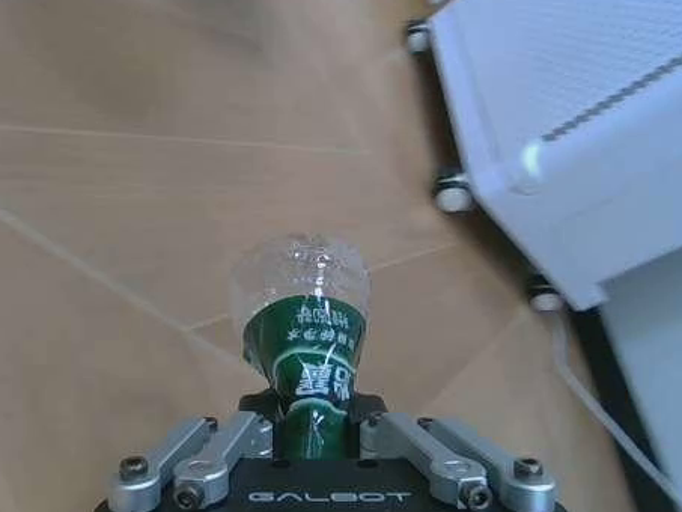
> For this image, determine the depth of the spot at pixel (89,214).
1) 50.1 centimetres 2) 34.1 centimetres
2)
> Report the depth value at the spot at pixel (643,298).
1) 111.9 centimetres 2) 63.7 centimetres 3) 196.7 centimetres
1)
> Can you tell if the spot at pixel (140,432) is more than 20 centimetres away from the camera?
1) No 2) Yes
2)
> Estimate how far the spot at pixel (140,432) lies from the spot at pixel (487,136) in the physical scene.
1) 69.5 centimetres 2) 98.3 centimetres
1)
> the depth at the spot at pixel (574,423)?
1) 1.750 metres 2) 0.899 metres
2)
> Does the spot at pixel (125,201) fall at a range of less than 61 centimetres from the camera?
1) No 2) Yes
2)
